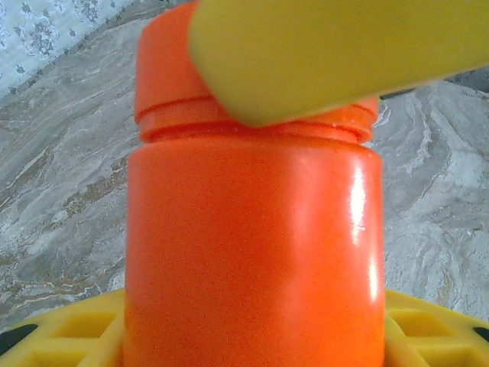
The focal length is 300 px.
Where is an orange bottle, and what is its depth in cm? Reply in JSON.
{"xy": [255, 269], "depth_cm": 4.6}
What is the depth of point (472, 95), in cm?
52.2
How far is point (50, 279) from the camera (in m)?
0.300
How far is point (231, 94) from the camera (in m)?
0.040
